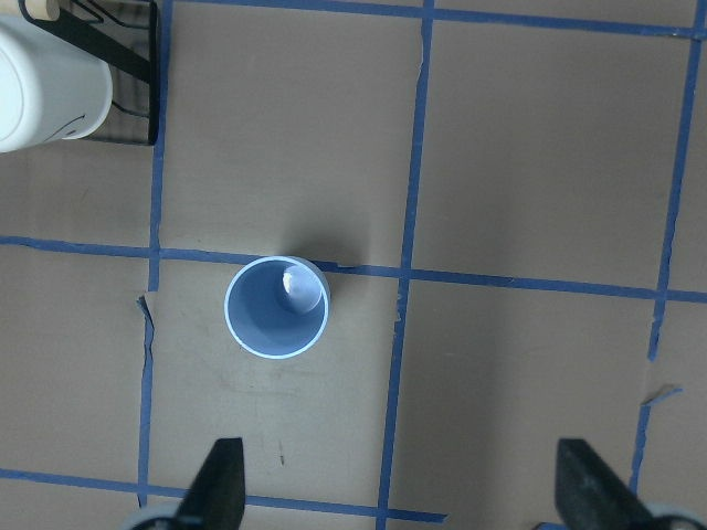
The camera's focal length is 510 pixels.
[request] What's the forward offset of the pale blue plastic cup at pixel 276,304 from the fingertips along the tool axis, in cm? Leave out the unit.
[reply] 32.2
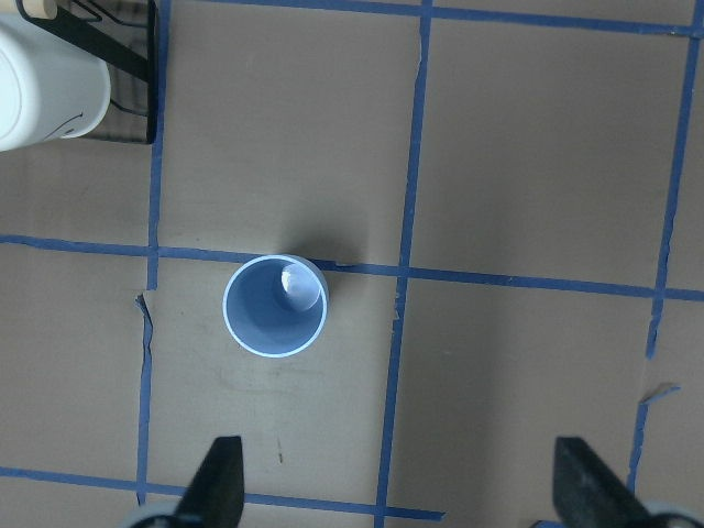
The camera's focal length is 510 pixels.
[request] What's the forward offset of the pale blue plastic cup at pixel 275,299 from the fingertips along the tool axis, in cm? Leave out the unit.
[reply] 32.3
